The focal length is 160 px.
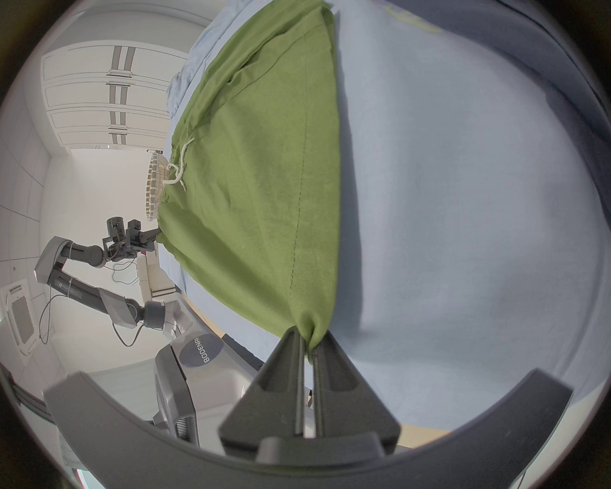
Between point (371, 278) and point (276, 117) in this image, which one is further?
point (276, 117)

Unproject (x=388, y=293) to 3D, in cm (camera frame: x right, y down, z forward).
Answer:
(4.2, 2.5, 7.7)

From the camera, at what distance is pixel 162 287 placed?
8.434ft

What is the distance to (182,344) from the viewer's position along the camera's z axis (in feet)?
0.73

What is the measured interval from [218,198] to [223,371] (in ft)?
0.71

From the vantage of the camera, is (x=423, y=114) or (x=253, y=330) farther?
(x=253, y=330)

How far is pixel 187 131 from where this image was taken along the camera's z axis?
20.3cm

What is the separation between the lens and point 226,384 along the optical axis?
0.504 feet

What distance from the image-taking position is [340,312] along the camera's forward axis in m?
0.10

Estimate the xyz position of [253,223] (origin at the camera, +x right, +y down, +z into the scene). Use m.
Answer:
(-0.041, -0.017, 0.127)

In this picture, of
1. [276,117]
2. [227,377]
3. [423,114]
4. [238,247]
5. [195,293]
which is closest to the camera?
[423,114]

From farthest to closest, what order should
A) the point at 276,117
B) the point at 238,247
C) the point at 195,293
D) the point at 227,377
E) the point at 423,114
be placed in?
the point at 195,293, the point at 227,377, the point at 238,247, the point at 276,117, the point at 423,114

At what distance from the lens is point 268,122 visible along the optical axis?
0.11 m

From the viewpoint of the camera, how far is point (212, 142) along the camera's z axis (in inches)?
6.79

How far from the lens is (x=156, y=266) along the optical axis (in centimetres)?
238.8

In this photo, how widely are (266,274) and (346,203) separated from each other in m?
0.08

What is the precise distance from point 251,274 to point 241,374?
0.489ft

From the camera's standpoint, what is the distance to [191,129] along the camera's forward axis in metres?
0.20

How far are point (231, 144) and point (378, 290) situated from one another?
0.18 metres

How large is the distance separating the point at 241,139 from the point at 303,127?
0.208 feet

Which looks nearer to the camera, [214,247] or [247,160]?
[247,160]

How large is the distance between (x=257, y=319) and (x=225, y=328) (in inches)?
4.09

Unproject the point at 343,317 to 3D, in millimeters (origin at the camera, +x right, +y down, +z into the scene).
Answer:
(23, 44, 94)
